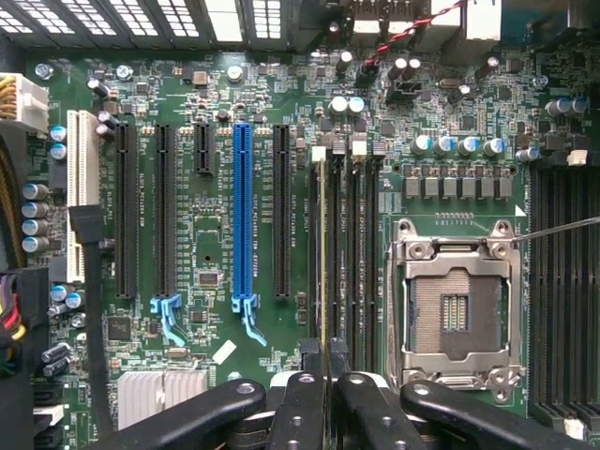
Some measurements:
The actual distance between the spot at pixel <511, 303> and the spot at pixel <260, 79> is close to 7.3 inches.
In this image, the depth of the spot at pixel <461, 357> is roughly 7.9 inches.
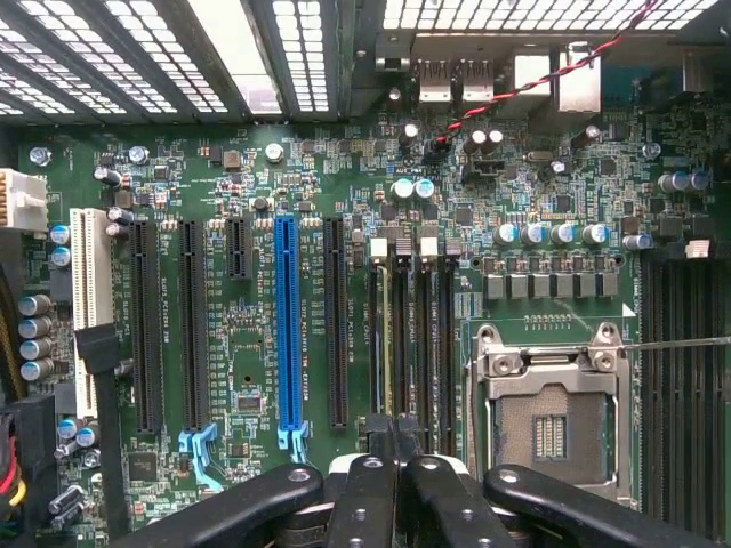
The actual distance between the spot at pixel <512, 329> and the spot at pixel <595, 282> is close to 1.6 inches.
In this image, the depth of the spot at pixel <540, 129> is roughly 7.7 inches.
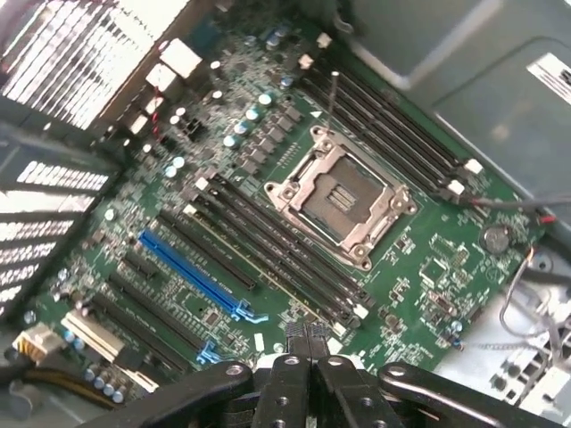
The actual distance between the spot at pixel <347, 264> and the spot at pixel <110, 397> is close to 8.2 inches.
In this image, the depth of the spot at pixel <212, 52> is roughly 10.5 inches.
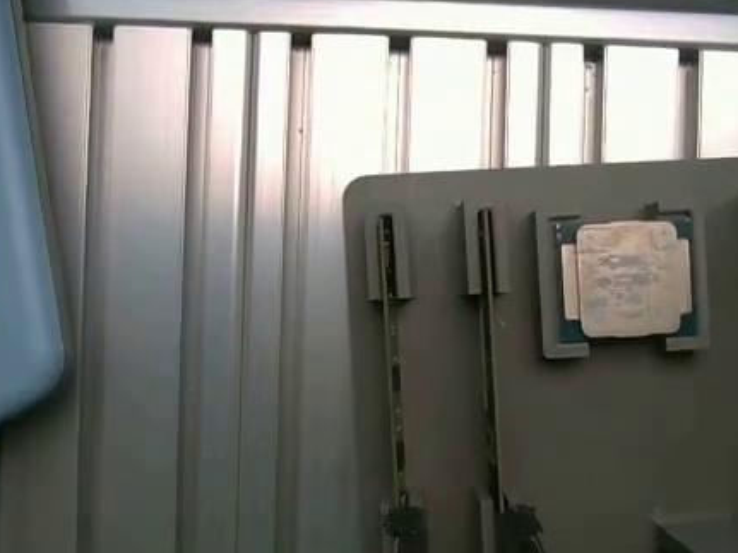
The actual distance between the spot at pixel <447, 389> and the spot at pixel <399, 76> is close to 5.1 inches.
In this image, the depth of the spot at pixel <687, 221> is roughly 9.8 inches.
